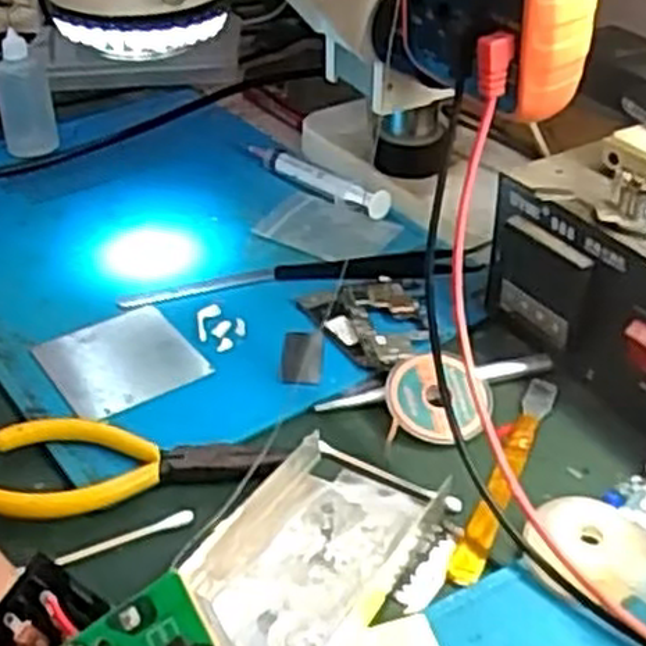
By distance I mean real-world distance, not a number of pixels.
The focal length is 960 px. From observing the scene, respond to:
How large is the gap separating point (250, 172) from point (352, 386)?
21.8 cm

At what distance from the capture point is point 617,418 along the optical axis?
0.43m

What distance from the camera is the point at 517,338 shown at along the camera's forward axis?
478 millimetres

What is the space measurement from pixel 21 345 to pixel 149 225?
0.13 metres

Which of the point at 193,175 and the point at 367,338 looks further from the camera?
the point at 193,175

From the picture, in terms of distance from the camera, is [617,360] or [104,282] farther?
[104,282]

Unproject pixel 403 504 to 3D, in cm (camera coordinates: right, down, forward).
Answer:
(3.1, 7.1, 39.3)

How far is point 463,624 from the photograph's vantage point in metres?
0.35

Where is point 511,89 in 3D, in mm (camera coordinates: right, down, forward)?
(74, -92, 375)

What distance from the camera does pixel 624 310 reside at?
403 mm

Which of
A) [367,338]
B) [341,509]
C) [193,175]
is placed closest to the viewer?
[341,509]

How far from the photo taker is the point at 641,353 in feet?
1.30

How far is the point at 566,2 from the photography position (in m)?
0.34

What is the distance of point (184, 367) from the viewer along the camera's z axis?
467 millimetres

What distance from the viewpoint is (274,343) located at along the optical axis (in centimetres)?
47.5

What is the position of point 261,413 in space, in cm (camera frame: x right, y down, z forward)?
(-2.8, 3.9, 43.4)

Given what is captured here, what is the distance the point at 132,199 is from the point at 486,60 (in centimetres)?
29.9

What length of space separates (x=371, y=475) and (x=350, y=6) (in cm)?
23.6

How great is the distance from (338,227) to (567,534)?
0.812ft

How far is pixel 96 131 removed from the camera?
67.2 cm

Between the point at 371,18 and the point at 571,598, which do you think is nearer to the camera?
the point at 571,598

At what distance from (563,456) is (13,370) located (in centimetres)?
25.5

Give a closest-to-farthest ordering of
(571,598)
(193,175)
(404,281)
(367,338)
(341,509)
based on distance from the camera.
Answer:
(571,598), (341,509), (367,338), (404,281), (193,175)
